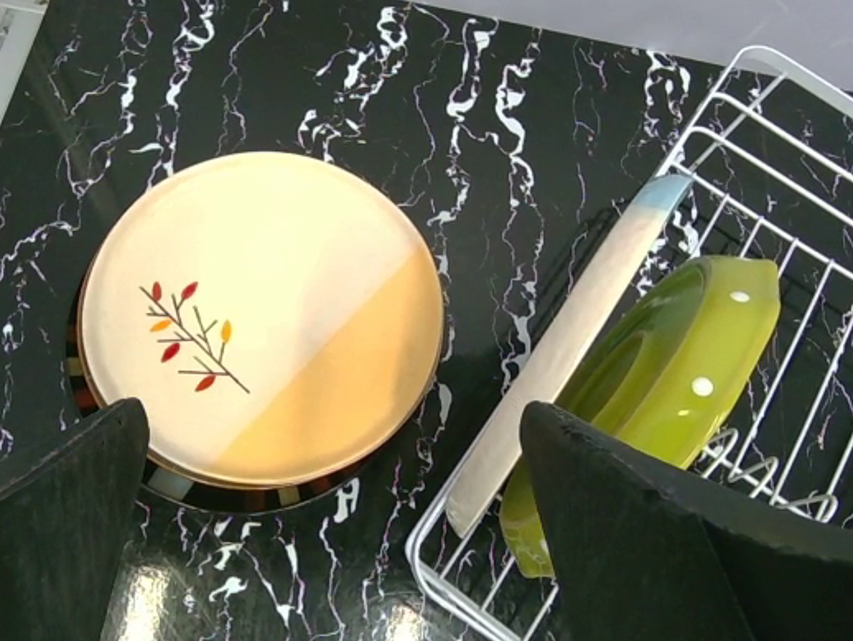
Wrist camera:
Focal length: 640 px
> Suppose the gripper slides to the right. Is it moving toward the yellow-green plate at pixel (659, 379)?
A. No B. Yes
B. Yes
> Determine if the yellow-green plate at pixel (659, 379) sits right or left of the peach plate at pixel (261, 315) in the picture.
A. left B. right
B. right
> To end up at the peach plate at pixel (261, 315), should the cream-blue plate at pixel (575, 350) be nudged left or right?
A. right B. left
B. left
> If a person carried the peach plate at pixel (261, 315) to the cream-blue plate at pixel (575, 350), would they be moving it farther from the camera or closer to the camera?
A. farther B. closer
B. closer
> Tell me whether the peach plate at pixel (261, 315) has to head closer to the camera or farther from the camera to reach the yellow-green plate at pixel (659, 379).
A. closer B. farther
A. closer
